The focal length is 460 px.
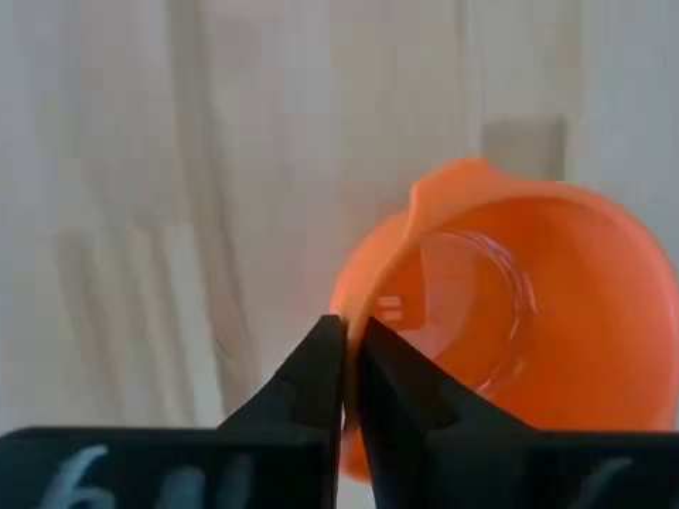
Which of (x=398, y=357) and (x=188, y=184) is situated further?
(x=188, y=184)

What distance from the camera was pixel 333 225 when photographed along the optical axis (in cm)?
14.5

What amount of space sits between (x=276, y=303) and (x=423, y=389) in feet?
0.263

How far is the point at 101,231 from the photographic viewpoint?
128 millimetres

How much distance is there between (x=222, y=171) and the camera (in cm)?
13.5

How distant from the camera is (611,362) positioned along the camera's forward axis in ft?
0.418

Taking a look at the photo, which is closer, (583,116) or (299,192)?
(299,192)

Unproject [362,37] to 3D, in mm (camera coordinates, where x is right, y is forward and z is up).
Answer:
(7, 140, 66)

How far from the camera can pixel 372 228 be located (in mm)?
148

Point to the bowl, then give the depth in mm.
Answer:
(549, 311), 137 mm

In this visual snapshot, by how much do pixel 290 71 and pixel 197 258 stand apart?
0.063 meters

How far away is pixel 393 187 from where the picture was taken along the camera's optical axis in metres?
0.148

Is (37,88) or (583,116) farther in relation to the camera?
(583,116)

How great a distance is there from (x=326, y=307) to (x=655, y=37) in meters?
0.148

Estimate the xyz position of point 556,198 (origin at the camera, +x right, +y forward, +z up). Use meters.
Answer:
(0.049, 0.107, 0.013)

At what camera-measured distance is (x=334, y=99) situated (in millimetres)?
140

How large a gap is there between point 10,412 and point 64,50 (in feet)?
0.346

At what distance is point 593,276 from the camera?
0.127m
